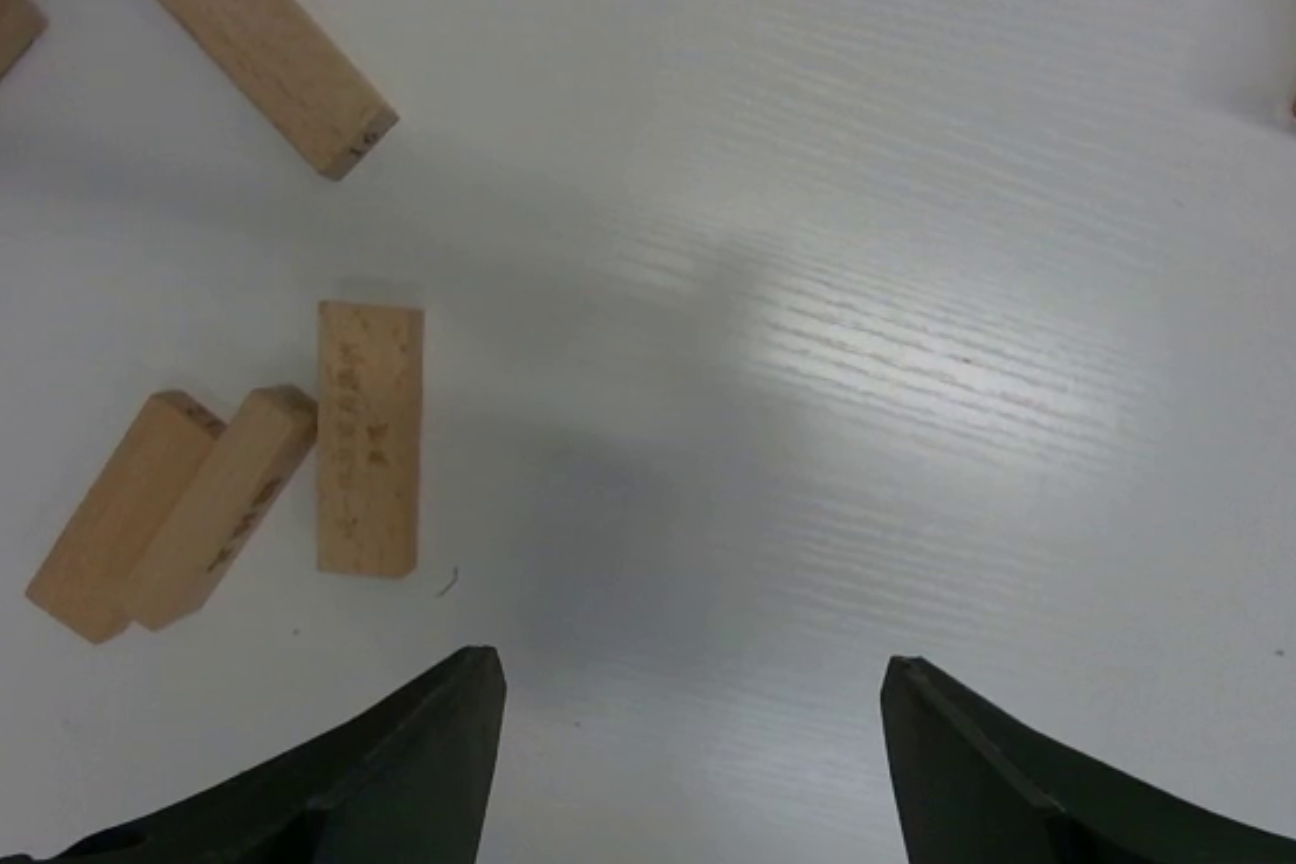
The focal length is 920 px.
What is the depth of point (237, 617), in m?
0.276
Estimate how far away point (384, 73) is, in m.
0.240
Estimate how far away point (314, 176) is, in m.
0.246
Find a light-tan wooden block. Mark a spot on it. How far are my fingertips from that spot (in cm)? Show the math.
Where the fingertips would meet: pixel (683, 682), depth ≈ 14.9 cm
Light-tan wooden block: pixel (370, 344), depth ≈ 24.4 cm
Forward = object depth − fingertip depth = 24.4 − 14.9 = 9.5 cm
Right of the fingertips ≈ -8.5 cm
Down from the fingertips ≈ -7.6 cm
Straight-line distance = √(forward² + right² + down²) = √(9.5² + (-8.5)² + (-7.6)²) = 14.8 cm
